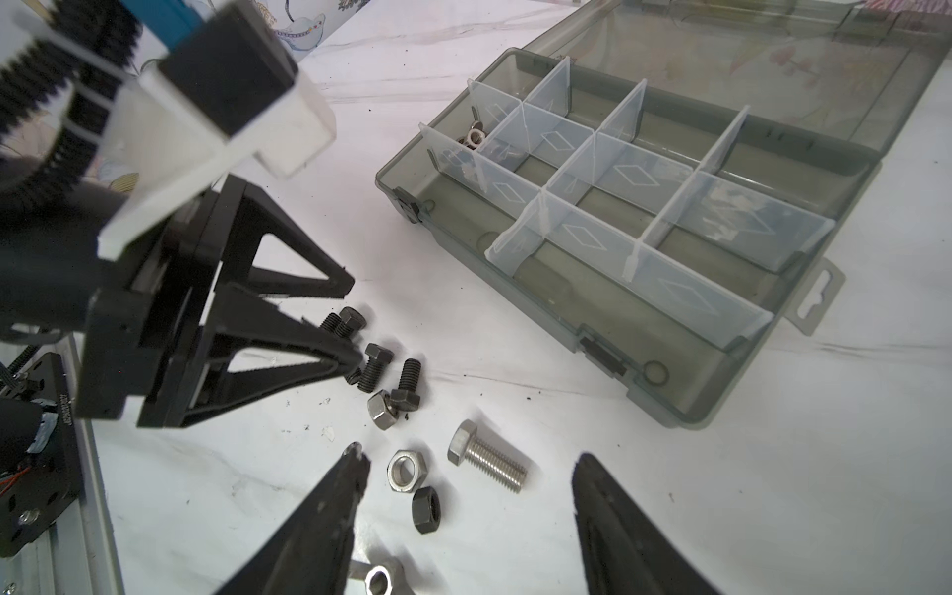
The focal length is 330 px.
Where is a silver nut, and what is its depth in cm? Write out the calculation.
Pixel: (408, 463)
Endpoints: (386, 471), (427, 471)
Size in pixels = 427 - 386 = 41 px
Actual size: about 2.8 cm
Distance = focal length * actual size / size in pixels = 330 * 2.8 / 41 = 22.5 cm
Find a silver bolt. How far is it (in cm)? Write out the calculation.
Pixel: (467, 447)
Endpoints: (453, 438), (525, 471)
Size in pixels = sqrt((525 - 453)^2 + (471 - 438)^2) = 79 px
Actual size: about 4.8 cm
Distance = focal length * actual size / size in pixels = 330 * 4.8 / 79 = 20.1 cm
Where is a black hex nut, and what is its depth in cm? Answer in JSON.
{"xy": [424, 497], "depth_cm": 20.7}
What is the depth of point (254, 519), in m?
0.250
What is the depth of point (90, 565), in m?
0.269
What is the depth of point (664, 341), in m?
0.226
